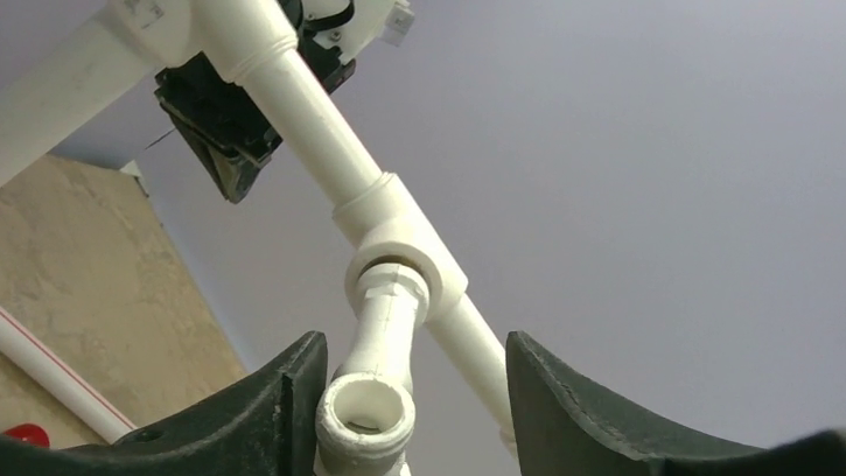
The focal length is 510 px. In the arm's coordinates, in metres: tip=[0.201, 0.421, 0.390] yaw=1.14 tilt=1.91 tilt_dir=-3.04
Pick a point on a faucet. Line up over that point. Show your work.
Faucet: at (368, 434)
Going straight down, the gripper lands at: (408, 345)
Error right in the picture ≈ 0.000 m
Error up in the picture ≈ -0.039 m
Picture right, in the arm's axes = (cos(yaw), sin(yaw)) = (cos(1.14), sin(1.14)) = (0.418, 0.909)
Picture up, in the arm's axes = (-sin(yaw), cos(yaw)) = (-0.909, 0.418)
Move = error right × picture right + error up × picture up = 0.000 × (0.418, 0.909) + (-0.039) × (-0.909, 0.418) = (0.035, -0.016) m
Goal = tip + move = (0.201, 0.421) + (0.035, -0.016) = (0.236, 0.405) m
Length of the move = √(0.035² + (-0.016)²) = 0.038 m
Lined up to begin with (within 0.02 m)? 0.038 ≥ 0.02, so no
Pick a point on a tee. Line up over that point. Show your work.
Tee: at (403, 250)
Going straight down, the gripper lands at: (408, 345)
Error right in the picture ≈ -0.016 m
Error up in the picture ≈ 0.058 m
Picture right, in the arm's axes = (cos(yaw), sin(yaw)) = (cos(1.14), sin(1.14)) = (0.418, 0.909)
Picture up, in the arm's axes = (-sin(yaw), cos(yaw)) = (-0.909, 0.418)
Move = error right × picture right + error up × picture up = -0.016 × (0.418, 0.909) + 0.058 × (-0.909, 0.418) = (-0.059, 0.010) m
Goal = tip + move = (0.201, 0.421) + (-0.059, 0.010) = (0.142, 0.431) m
Length of the move = √((-0.059)² + 0.010²) = 0.060 m
Lined up to begin with (within 0.02 m)? 0.060 ≥ 0.02, so no
